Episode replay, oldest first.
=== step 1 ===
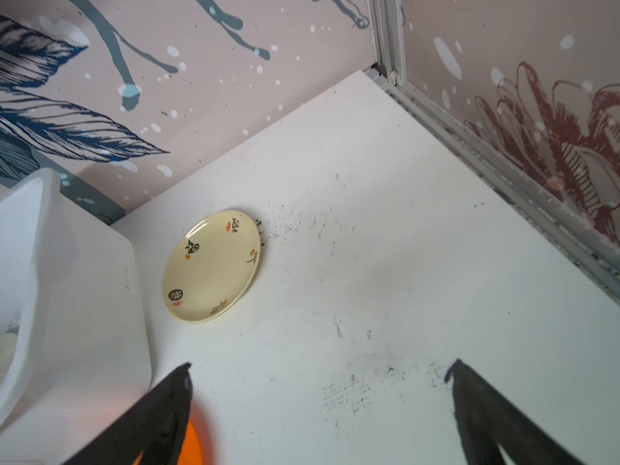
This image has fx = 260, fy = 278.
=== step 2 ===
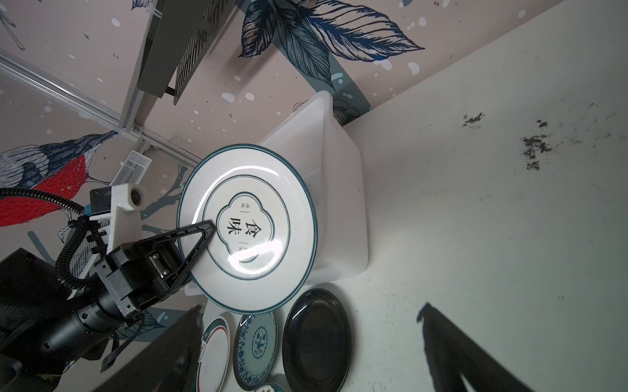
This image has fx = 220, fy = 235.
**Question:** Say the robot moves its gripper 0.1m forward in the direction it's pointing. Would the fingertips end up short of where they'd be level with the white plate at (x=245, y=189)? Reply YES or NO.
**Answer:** YES

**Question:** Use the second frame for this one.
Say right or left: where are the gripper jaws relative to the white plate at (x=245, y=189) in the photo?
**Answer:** right

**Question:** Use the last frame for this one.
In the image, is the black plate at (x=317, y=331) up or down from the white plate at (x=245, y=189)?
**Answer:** down

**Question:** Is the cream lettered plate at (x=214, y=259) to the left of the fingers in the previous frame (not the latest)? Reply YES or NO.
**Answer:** YES

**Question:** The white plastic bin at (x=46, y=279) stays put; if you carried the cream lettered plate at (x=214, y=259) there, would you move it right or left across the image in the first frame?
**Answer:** left

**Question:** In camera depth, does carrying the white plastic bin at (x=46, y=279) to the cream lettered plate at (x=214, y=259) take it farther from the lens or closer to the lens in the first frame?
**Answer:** farther

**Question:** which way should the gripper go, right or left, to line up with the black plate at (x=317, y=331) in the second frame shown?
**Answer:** right

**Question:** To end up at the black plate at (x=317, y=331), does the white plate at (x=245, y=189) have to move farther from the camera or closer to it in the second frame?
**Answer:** farther

